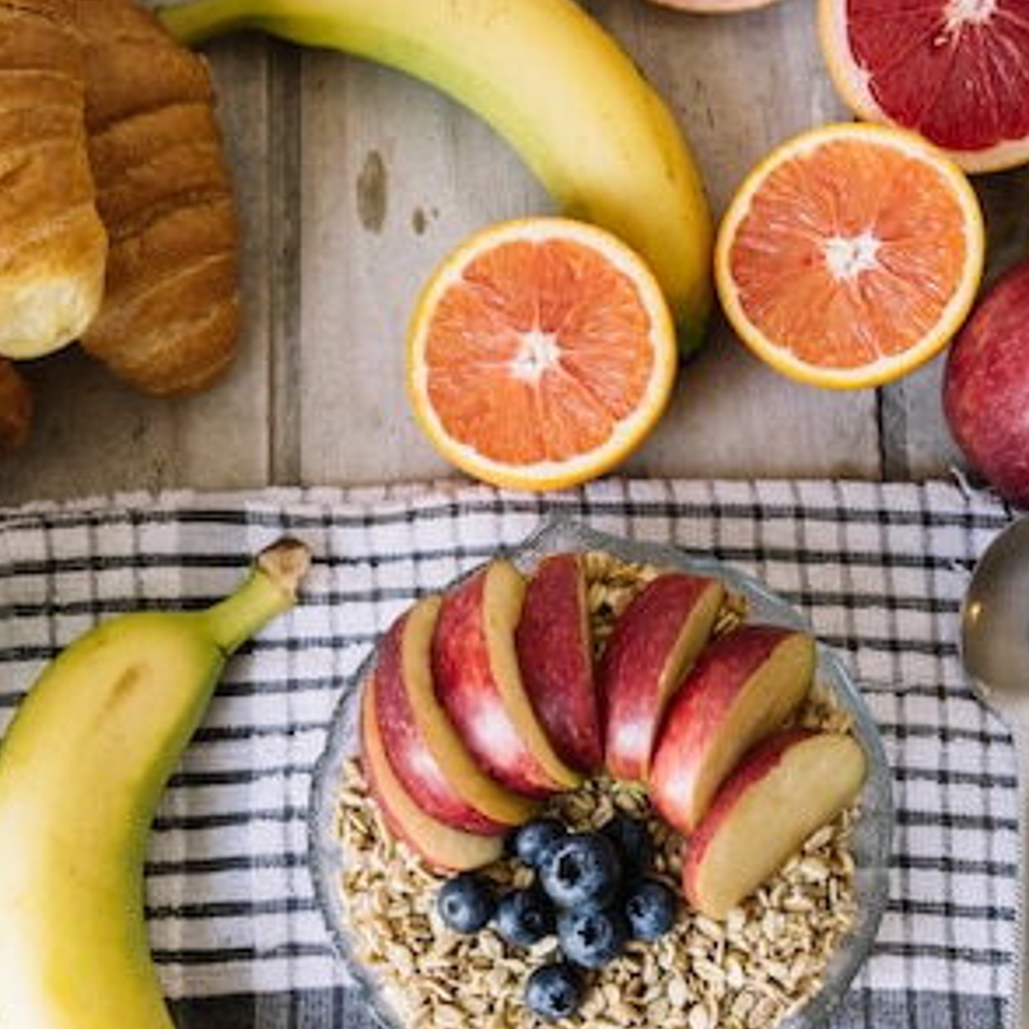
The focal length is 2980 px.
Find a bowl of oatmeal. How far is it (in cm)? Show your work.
Pixel: (656, 978)
Endpoints: (348, 971), (887, 838)
Size in pixels = sqrt((887 - 348)^2 + (971 - 838)^2) = 555 px
True size: about 13.9 cm
Distance = focal length * true size / size in pixels = 2980 * 13.9 / 555 = 74.6 cm
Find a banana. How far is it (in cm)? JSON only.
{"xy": [99, 918], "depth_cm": 78.0}
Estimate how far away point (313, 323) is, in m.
0.859
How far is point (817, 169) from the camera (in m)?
0.823
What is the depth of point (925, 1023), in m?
0.812
